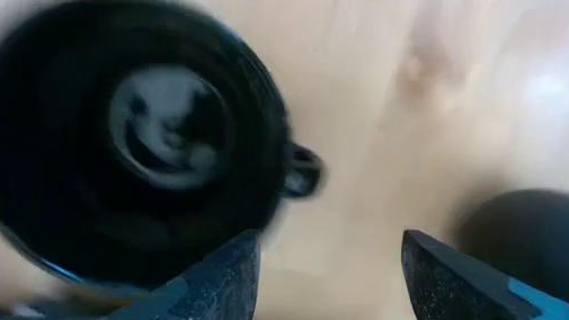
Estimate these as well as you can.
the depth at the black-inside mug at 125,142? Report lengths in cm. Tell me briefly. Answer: I'd say 20.1 cm.
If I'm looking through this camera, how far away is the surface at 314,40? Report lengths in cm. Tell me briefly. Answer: Depth: 21.6 cm.
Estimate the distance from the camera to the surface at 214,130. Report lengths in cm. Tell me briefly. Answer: Estimated at 20.9 cm.
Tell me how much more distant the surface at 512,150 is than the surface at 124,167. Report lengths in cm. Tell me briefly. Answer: Roughly 5.2 cm.
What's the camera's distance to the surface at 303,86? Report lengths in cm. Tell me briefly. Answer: Approximately 22.1 cm.
